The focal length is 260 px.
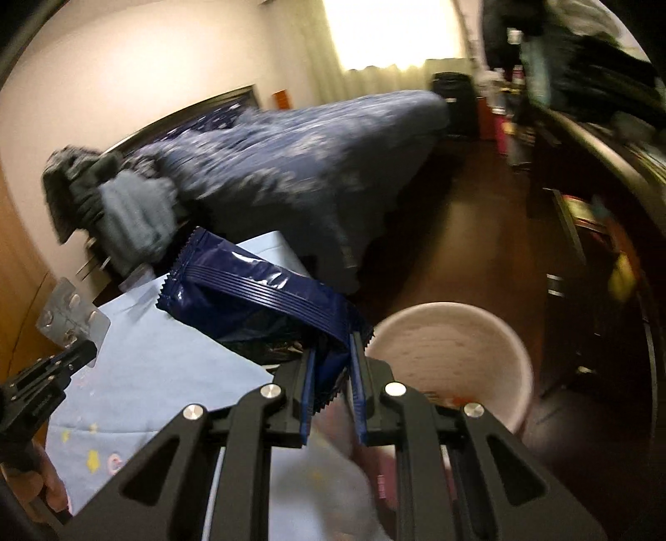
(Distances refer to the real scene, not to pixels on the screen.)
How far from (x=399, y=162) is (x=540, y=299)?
0.82m

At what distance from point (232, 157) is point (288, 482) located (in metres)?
0.94

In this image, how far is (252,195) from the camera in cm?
63.5

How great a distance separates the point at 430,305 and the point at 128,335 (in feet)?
1.59

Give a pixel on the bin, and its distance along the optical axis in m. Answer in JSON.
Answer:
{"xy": [454, 358], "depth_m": 0.381}

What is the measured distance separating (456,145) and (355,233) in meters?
2.02

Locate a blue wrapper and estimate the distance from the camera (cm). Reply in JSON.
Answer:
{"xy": [258, 300], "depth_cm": 9.1}

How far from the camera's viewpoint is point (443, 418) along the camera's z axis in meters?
0.06

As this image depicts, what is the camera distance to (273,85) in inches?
102.11

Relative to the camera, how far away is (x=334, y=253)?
27.15 inches

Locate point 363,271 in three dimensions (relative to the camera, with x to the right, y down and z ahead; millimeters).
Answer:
(120, -22, 1035)

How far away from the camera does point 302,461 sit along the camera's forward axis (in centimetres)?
15.7

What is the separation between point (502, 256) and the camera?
0.91 m

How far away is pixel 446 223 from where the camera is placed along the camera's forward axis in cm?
116.9

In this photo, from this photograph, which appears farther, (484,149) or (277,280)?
(484,149)

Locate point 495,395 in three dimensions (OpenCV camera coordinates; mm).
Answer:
(237, 174, 291)

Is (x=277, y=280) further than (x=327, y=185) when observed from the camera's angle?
No

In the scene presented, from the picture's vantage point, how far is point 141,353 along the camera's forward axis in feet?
0.93

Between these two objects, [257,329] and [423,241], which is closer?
[257,329]
